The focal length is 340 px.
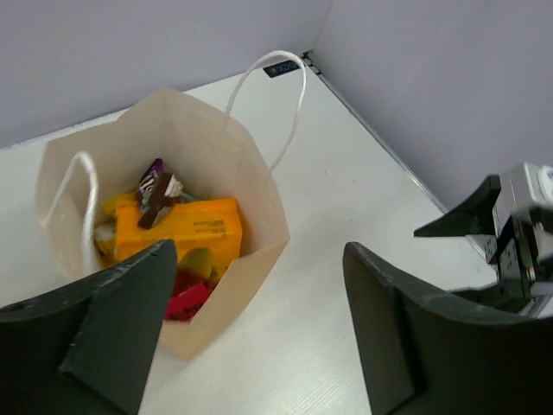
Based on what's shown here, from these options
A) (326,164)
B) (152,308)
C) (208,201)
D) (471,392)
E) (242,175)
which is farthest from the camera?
(326,164)

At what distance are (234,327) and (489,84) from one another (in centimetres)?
58.1

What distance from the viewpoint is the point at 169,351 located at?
460mm

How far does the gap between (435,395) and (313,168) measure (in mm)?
612

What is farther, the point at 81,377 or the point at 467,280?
the point at 467,280

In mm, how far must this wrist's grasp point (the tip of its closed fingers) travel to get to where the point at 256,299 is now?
391

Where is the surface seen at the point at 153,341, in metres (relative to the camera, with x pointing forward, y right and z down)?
(0.123, -0.042, 0.047)

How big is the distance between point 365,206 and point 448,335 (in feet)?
2.018

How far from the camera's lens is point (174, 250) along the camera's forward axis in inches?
5.91

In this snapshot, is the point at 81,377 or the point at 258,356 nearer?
the point at 81,377

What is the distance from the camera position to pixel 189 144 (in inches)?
14.85

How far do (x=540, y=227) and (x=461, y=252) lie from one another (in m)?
0.420

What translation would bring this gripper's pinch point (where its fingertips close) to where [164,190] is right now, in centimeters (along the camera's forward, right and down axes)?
(18.7, -9.9, -3.7)

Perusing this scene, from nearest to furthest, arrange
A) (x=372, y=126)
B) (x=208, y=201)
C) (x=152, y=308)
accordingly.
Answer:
(x=152, y=308) → (x=208, y=201) → (x=372, y=126)

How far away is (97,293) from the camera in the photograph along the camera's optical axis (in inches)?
3.40

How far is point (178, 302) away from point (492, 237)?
1.172ft

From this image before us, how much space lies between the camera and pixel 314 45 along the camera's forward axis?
32.59 inches

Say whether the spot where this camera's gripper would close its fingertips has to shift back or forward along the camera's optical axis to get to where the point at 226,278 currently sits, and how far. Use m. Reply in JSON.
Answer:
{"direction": "forward", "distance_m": 0.111}

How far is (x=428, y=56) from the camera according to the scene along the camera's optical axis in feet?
2.071

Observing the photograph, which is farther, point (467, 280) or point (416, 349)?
point (467, 280)

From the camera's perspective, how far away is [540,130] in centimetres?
54.8

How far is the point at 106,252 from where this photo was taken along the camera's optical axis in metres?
0.431

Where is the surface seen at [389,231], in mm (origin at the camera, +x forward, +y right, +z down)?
(642, 226, 39)

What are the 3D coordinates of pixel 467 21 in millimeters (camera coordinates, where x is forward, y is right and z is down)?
(557, 329, -315)

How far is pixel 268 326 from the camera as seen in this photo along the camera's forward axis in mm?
508

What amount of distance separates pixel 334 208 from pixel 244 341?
287 mm

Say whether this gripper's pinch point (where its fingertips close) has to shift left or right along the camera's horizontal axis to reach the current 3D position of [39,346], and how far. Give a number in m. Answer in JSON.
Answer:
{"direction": "left", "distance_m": 0.038}
